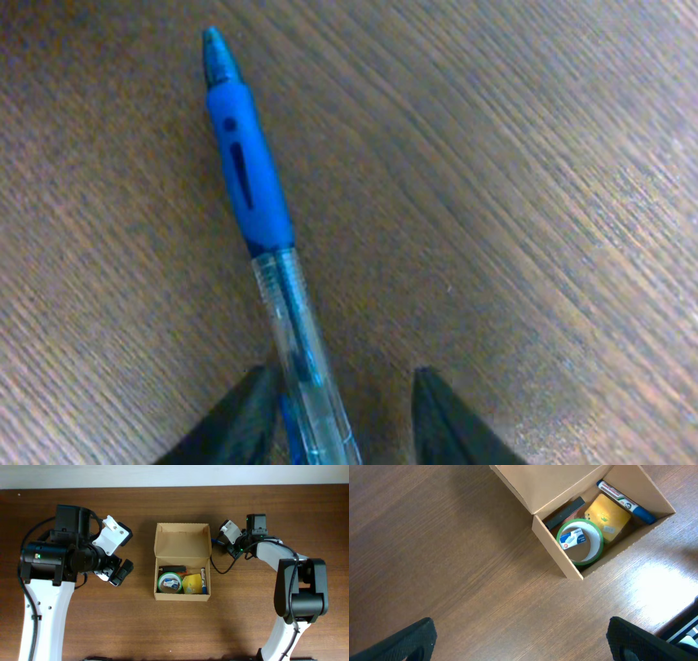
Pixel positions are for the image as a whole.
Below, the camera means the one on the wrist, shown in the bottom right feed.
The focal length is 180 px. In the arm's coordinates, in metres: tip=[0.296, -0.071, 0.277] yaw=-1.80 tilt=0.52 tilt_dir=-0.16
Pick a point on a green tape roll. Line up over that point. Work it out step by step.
Green tape roll: pixel (597, 544)
Going straight down, the gripper lands at: (528, 587)
Error right in the image ≈ 0.134 m
Error up in the image ≈ 0.089 m
Image right, in the arm's axes = (cos(yaw), sin(yaw)) = (cos(-1.80), sin(-1.80)) = (-0.227, -0.974)
Image up, in the arm's axes = (-sin(yaw), cos(yaw)) = (0.974, -0.227)
Move = error right * image right + error up * image up = 0.134 * (-0.227, -0.974) + 0.089 * (0.974, -0.227) = (0.056, -0.151) m
Goal = tip + move = (0.296, -0.071) + (0.056, -0.151) = (0.352, -0.222) m
Distance to move = sqrt(0.056^2 + (-0.151)^2) = 0.161 m
Lined up to begin with (within 0.02 m)? 0.161 >= 0.02, so no
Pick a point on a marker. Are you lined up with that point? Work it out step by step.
Marker: pixel (621, 500)
Going straight down, the gripper lands at: (528, 587)
Error right in the image ≈ 0.184 m
Error up in the image ≈ 0.178 m
Image right, in the arm's axes = (cos(yaw), sin(yaw)) = (cos(-1.80), sin(-1.80)) = (-0.227, -0.974)
Image up, in the arm's axes = (-sin(yaw), cos(yaw)) = (0.974, -0.227)
Move = error right * image right + error up * image up = 0.184 * (-0.227, -0.974) + 0.178 * (0.974, -0.227) = (0.132, -0.220) m
Goal = tip + move = (0.296, -0.071) + (0.132, -0.220) = (0.428, -0.291) m
Distance to move = sqrt(0.132^2 + (-0.220)^2) = 0.257 m
Lined up (within 0.02 m)? 0.257 >= 0.02, so no
